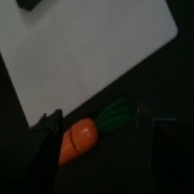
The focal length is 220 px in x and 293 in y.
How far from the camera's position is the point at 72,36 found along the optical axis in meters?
0.397

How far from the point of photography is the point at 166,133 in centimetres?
10.4

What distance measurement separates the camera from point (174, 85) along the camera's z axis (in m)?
0.358

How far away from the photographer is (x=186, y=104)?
356mm

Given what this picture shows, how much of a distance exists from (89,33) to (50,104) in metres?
0.119

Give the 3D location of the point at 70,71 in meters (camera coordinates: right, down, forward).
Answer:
(-0.049, -0.034, 0.397)

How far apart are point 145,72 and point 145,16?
74 mm

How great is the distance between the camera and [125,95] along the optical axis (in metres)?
0.368

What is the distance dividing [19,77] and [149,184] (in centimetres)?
27.2

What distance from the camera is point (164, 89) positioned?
0.359 m

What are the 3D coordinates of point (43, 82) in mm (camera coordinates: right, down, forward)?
(-99, -20, 404)

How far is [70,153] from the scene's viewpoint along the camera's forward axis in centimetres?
35.8

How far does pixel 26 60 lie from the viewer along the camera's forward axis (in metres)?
0.410

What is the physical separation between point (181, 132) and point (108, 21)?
0.998ft

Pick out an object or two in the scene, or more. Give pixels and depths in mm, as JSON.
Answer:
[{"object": "orange carrot", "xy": [88, 133], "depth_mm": 351}]
